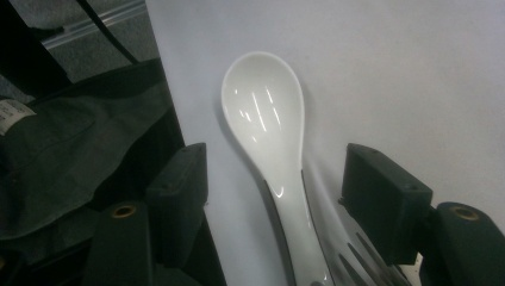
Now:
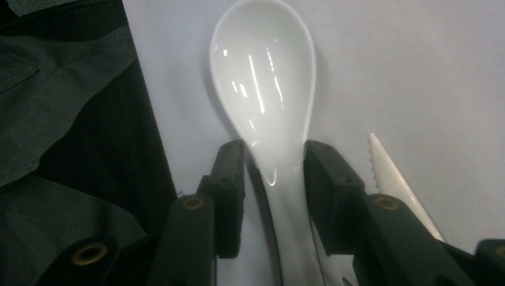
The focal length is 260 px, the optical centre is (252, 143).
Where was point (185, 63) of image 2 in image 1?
[212, 105]
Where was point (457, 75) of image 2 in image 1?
[434, 99]
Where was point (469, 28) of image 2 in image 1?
[438, 62]
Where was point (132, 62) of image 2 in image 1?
[166, 111]
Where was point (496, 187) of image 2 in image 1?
[482, 188]
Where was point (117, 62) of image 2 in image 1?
[155, 112]
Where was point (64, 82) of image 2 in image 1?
[114, 130]
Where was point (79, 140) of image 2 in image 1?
[125, 174]
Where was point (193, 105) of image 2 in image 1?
[219, 136]
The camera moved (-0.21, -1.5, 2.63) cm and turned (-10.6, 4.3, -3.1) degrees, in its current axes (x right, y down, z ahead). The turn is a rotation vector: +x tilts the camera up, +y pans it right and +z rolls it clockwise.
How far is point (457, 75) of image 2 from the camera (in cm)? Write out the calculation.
Match in image 1: (434, 99)
Lens distortion: small
Corrected for the turn = (434, 99) rotated by (10.6, -4.3, 3.1) degrees = (417, 60)
Parallax in x = 417 - 457 = -40 px
Pixels from centre = 417 - 252 = 165 px
Depth = (focal length * move right - pixels from centre * move ahead) / parallax = (260 * (-0.21) - 165 * 2.63) / (-40) = (-54.6 - 433.95) / (-40) = -488.55 / (-40) = 12.2 cm
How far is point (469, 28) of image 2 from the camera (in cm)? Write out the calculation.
Match in image 1: (438, 62)
Lens distortion: small
Corrected for the turn = (438, 62) rotated by (10.6, -4.3, 3.1) degrees = (427, 22)
Parallax in x = 427 - 469 = -42 px
Pixels from centre = 427 - 252 = 175 px
Depth = (focal length * move right - pixels from centre * move ahead) / parallax = (260 * (-0.21) - 175 * 2.63) / (-42) = (-54.6 - 460.25) / (-42) = -514.85 / (-42) = 12.3 cm
